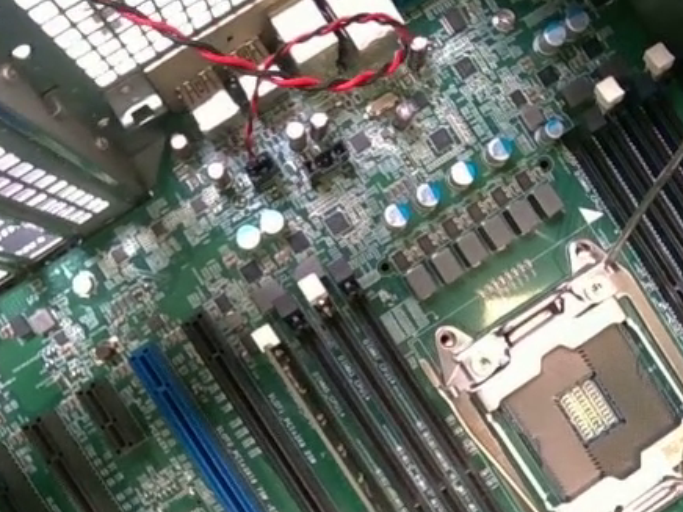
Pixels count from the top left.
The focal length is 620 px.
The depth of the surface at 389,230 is 0.215 m.
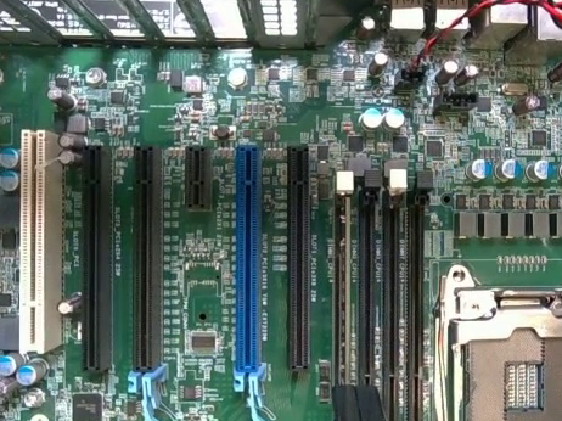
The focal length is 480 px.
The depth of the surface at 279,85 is 0.205 m.
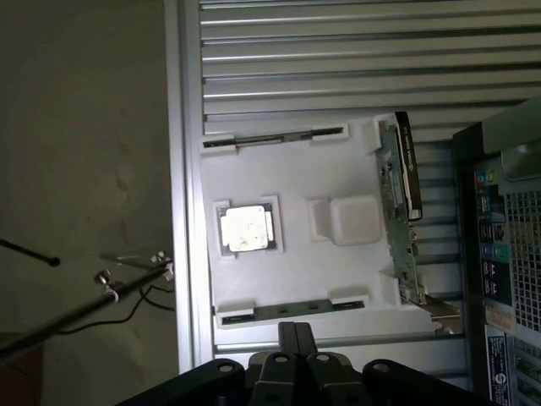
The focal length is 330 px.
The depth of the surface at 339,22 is 0.355 m.
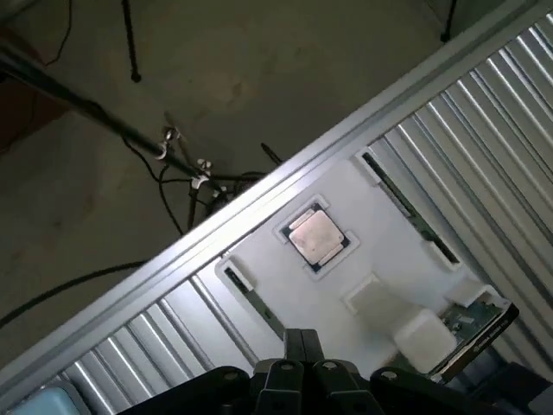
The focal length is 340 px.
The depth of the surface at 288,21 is 1.265 m.
